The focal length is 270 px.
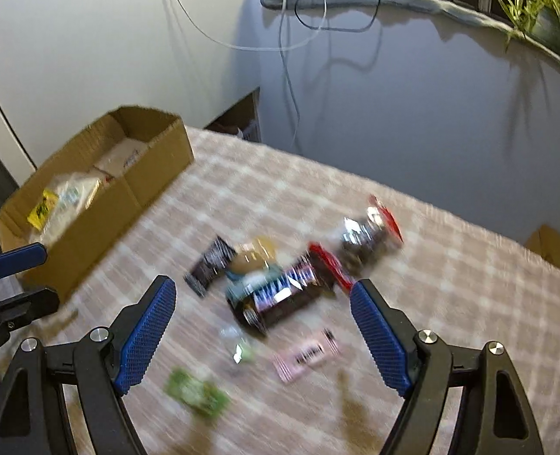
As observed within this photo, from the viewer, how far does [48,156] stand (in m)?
0.29

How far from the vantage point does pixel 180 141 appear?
11.24 inches

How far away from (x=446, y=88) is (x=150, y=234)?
2.093 feet

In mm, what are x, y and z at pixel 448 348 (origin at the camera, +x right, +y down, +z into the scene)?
(55, 40, 68)

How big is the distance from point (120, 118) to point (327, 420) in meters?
0.46

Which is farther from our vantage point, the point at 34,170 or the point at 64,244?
the point at 34,170

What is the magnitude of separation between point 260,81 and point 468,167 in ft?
2.10

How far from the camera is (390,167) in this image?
0.71 meters

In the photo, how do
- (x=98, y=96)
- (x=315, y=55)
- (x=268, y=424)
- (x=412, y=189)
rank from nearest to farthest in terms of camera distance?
(x=268, y=424) → (x=98, y=96) → (x=315, y=55) → (x=412, y=189)

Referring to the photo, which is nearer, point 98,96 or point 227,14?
point 98,96

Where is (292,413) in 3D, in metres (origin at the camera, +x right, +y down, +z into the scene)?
(0.011, 0.133, 0.157)

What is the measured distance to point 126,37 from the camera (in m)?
0.32

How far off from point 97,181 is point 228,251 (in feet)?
0.63

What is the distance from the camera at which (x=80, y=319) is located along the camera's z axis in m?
0.20

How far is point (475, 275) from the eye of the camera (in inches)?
8.10

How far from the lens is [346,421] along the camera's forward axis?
15.0 centimetres

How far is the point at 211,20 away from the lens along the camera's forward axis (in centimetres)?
45.4
